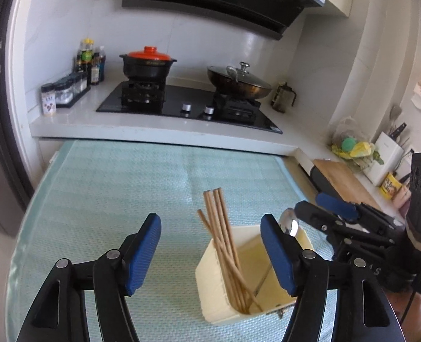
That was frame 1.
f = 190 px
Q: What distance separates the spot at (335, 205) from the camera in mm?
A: 181 millimeters, roughly.
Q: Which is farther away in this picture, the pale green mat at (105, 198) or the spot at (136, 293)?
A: The farther one is the pale green mat at (105, 198).
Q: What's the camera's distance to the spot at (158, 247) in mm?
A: About 326 millimeters.
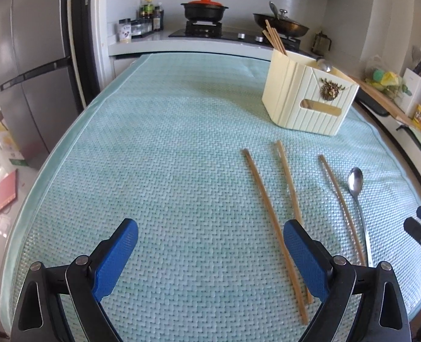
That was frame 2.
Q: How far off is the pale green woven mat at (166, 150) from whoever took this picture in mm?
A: That's 254 millimeters.
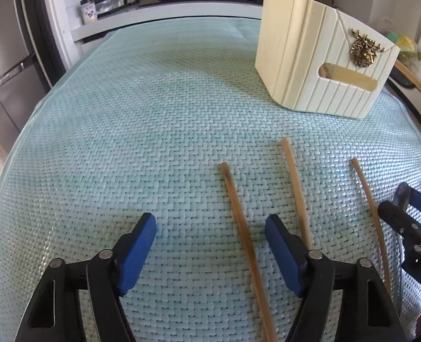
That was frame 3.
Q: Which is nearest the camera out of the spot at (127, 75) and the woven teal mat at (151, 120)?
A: That's the woven teal mat at (151, 120).
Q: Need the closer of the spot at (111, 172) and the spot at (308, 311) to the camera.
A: The spot at (308, 311) is nearer.
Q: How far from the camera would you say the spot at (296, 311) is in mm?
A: I'd estimate 86 millimeters.
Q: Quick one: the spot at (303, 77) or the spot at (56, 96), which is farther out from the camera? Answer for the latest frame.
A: That's the spot at (56, 96).
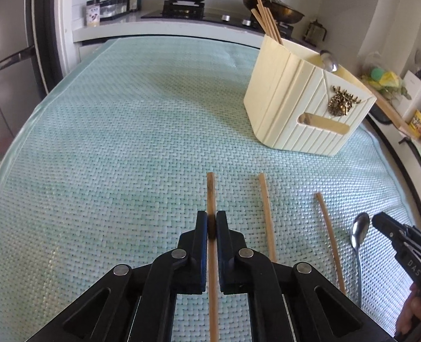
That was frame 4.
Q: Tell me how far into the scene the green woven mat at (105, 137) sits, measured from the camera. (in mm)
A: It's about 204 millimeters away.
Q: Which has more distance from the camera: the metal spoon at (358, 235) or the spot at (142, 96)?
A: The spot at (142, 96) is further.
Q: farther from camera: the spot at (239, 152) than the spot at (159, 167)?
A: yes
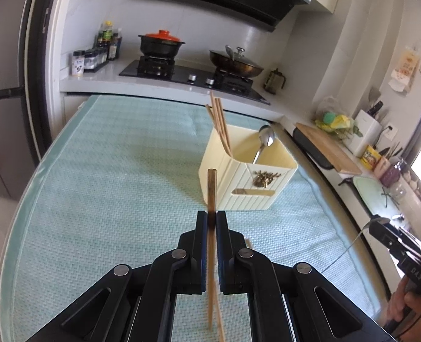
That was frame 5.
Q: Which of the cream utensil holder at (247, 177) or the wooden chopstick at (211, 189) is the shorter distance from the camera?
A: Going with the wooden chopstick.
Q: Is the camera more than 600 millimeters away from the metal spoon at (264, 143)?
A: no
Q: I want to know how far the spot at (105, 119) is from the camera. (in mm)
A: Close to 489 millimeters.
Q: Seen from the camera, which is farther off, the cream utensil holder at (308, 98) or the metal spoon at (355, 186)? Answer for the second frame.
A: The farther one is the cream utensil holder.
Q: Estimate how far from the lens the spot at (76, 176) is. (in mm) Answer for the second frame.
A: 205 millimeters.
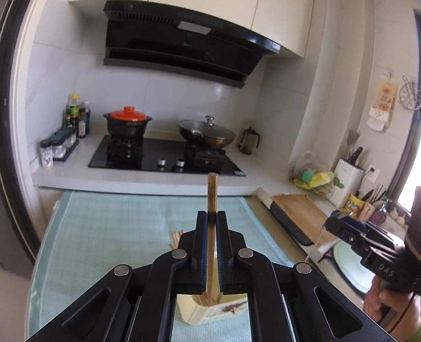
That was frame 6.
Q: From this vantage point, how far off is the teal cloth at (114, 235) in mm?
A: It's 489 millimeters away.
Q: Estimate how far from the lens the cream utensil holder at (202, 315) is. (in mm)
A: Around 280 millimeters.
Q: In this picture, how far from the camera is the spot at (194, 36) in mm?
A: Around 798 millimeters.
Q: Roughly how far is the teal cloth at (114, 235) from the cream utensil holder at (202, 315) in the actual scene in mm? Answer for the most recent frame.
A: Looks like 354 millimeters.
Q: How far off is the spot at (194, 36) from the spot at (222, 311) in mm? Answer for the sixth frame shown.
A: 1104 millimeters
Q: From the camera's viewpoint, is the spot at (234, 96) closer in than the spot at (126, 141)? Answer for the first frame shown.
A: no
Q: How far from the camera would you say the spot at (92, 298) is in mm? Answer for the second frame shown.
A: Its depth is about 45 millimeters.
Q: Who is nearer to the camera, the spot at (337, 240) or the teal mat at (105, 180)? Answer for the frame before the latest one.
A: That's the teal mat at (105, 180).
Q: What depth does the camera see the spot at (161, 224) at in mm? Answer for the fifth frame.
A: Roughly 308 millimeters from the viewpoint.
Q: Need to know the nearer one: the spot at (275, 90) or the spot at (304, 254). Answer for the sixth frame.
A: It's the spot at (304, 254).
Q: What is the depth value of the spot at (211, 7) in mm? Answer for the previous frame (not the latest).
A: It's roughly 805 millimeters from the lens.
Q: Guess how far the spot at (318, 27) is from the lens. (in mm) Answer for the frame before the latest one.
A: Roughly 776 millimeters from the viewpoint.
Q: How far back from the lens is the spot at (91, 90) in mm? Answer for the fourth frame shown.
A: Depth: 259 millimeters.
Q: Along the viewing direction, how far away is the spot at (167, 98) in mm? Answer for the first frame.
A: Estimated at 765 millimeters.
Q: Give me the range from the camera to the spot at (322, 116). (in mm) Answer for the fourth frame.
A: Roughly 195 millimeters.
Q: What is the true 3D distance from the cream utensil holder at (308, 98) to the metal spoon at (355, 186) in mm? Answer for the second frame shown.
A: Roughly 164 millimeters.
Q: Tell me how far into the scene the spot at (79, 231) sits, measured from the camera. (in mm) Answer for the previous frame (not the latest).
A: The spot at (79, 231) sits about 240 millimeters away.
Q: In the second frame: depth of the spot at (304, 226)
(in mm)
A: It's roughly 189 millimeters from the lens.
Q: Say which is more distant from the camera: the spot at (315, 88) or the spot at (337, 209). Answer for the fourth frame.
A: I'd go with the spot at (337, 209).
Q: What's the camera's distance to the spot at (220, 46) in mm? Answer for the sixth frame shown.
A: That's 871 millimeters.
